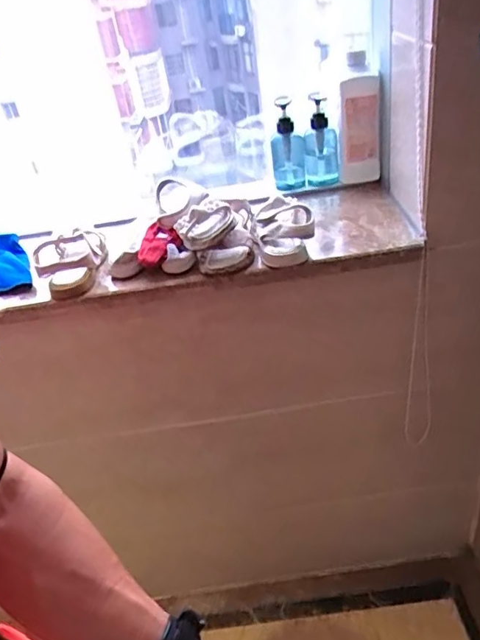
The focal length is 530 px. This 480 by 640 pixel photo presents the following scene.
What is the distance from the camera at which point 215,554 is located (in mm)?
1163

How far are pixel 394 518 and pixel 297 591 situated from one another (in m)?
0.289

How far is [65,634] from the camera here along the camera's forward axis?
0.363 metres

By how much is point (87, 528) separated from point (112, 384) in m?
0.512

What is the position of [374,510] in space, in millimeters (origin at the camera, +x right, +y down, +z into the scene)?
(300, 425, 1193)

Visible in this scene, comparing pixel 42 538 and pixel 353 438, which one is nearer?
pixel 42 538

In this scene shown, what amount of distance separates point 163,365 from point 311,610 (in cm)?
67.0

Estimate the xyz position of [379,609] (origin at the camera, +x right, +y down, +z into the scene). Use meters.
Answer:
(0.295, 0.612, 1.129)

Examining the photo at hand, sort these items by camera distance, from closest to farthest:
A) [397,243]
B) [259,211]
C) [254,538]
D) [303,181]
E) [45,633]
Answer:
[45,633], [397,243], [259,211], [303,181], [254,538]

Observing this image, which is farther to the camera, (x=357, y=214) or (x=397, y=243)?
(x=357, y=214)

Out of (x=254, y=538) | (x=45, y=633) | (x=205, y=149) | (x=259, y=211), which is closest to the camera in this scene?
(x=45, y=633)

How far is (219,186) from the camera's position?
3.367ft

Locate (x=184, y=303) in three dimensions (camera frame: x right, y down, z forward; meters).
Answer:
(-0.081, -0.024, 0.780)

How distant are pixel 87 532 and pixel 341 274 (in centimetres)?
53.0

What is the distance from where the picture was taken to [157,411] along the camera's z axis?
0.922 m

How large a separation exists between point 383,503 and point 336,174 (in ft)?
2.389

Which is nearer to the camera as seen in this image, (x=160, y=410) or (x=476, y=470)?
(x=160, y=410)

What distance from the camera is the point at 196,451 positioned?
3.378 ft

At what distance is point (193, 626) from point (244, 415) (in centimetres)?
57.3

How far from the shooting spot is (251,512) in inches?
45.12

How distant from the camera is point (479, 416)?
3.151ft

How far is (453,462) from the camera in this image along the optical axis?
106.5 cm

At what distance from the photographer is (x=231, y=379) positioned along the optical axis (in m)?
0.912
